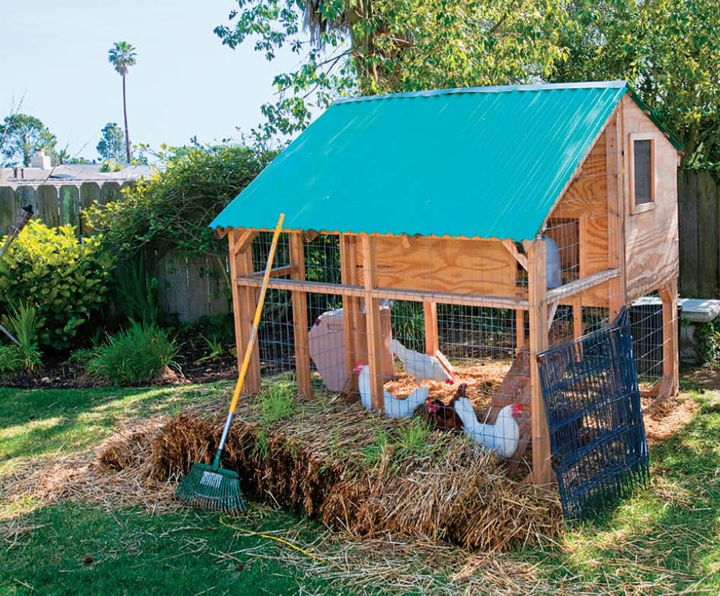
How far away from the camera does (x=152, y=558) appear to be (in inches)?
189

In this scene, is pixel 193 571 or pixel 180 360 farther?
pixel 180 360

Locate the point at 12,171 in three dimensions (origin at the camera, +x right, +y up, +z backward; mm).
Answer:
(-13821, 5031, -34562)

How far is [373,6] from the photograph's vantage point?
30.4 feet

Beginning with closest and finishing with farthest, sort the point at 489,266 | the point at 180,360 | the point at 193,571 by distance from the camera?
the point at 193,571 → the point at 489,266 → the point at 180,360

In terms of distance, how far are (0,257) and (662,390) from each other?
6.67 m

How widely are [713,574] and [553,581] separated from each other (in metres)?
0.82

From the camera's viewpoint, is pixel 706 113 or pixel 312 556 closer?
pixel 312 556

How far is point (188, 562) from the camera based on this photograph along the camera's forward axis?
4730mm

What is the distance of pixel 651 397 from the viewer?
7410 millimetres

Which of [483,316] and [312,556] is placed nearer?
[312,556]

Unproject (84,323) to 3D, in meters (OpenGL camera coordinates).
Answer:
(-3.08, -0.28, -9.74)

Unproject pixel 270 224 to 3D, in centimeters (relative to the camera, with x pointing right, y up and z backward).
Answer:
(-61, 51, -598)

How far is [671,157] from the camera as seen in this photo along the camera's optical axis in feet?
23.3

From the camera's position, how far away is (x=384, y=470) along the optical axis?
4984mm

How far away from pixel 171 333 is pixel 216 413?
436 cm

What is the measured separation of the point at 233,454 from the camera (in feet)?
18.3

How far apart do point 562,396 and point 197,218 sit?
19.2 feet

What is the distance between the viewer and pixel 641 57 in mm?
9781

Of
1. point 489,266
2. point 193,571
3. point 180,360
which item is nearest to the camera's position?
point 193,571

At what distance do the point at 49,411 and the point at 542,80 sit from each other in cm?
751

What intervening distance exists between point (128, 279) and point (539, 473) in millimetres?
6114

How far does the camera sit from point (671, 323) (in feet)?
24.0
